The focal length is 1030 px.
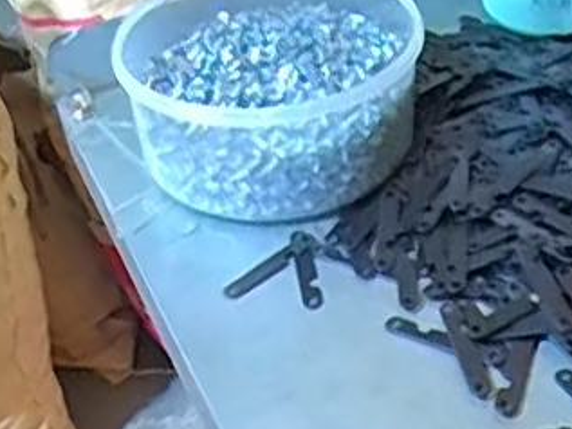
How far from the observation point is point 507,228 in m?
0.464

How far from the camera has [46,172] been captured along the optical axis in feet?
4.915

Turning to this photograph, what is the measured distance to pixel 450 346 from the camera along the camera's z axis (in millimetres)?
423

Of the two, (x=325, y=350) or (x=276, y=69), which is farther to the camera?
(x=276, y=69)

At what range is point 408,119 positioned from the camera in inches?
21.08

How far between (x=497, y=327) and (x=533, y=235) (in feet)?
0.177

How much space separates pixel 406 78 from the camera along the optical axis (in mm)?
503

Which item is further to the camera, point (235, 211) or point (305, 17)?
point (305, 17)

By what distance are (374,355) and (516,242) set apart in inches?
3.31

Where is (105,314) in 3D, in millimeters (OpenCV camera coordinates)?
(-278, 154, 1593)

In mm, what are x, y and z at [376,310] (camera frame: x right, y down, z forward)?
(39, 42, 446)

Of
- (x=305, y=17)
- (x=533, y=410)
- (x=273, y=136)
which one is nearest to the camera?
(x=533, y=410)

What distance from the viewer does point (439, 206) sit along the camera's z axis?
1.589 feet

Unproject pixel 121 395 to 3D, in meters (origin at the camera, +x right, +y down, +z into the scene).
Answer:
(-0.257, 0.284, 1.621)

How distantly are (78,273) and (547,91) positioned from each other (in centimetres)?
113.3

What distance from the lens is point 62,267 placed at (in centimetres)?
155.1

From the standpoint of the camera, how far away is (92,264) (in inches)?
61.70

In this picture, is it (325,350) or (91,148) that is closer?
(325,350)

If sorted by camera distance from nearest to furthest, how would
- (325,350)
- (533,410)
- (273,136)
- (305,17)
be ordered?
1. (533,410)
2. (325,350)
3. (273,136)
4. (305,17)

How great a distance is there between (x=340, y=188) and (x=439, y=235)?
5.3 centimetres

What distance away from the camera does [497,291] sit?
437 millimetres

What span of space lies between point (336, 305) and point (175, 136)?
4.56 inches

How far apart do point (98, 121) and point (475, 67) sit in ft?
0.706
